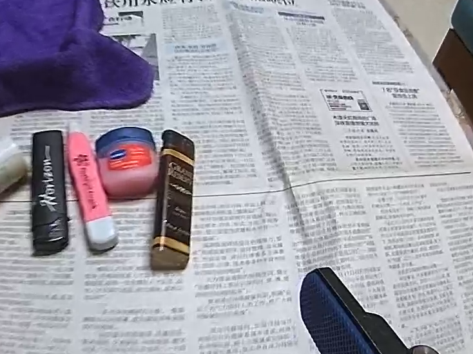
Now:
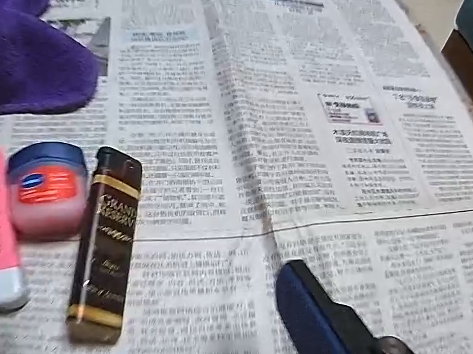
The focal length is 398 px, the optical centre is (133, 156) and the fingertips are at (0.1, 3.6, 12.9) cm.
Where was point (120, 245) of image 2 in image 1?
[185, 197]
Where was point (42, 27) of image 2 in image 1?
[108, 42]
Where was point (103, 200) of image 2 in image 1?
[171, 166]
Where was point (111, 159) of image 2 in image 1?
[173, 138]
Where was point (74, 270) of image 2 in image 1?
[152, 217]
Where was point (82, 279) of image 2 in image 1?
[161, 219]
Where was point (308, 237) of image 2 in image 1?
[316, 190]
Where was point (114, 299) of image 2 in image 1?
[184, 234]
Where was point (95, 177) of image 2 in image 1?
[163, 151]
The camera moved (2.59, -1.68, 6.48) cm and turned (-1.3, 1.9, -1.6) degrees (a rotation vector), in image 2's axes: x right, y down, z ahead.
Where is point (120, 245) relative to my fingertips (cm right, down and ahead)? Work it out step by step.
Match in image 1: (185, 197)
Lens distortion: small
Corrected for the turn = (185, 197) rotated by (1.3, -1.9, 1.6) degrees = (171, 189)
Parallax in y = 189 - 245 = -56 px
Pixels from centre = 189 - 156 = 33 px
Depth = (focal length * move down - pixels from centre * move ahead) / parallax = (398 * (-1.68) - 33 * 6.48) / (-56) = (-668.64 - 213.84) / (-56) = -882.48 / (-56) = 15.8 cm
Right of the camera = (x - centre x) * depth / focal length = (120 - 133) * 15.8 / 398 = -0.5 cm
Down from the camera = (y - centre y) * depth / focal length = (245 - 156) * 15.8 / 398 = 3.5 cm
From the fingertips = (right, down, depth) - fingertips = (-0.5, 3.5, 15.8) - (0.1, 3.6, 12.9) = (-0.6, -0.1, 2.9) cm
Between the fingers? no
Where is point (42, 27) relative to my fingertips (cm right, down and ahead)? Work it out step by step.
Match in image 1: (108, 42)
Lens distortion: too large to triangulate
Depth by eye ≈ 20.1 cm
Right of the camera ≈ -4.9 cm
Down from the camera ≈ -6.9 cm
From the fingertips = (right, down, depth) - fingertips = (-4.9, -6.9, 20.1) - (0.1, 3.6, 12.9) = (-5.0, -10.5, 7.2) cm
Between the fingers? no
